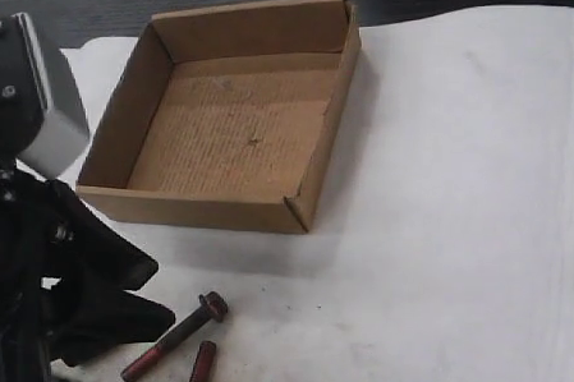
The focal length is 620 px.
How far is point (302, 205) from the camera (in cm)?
36.0
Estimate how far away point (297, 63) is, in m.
0.444
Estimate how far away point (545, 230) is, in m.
0.332
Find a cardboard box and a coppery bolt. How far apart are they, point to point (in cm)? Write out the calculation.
Cardboard box: at (216, 133), depth ≈ 44.2 cm
Coppery bolt: at (212, 308), depth ≈ 36.7 cm
Gap across the image ≈ 12.0 cm
Depth gap = 44.2 − 36.7 = 7.5 cm
Distance = √(gap across the image² + depth gap²) = √(12.0² + 7.5²) = 14.2 cm
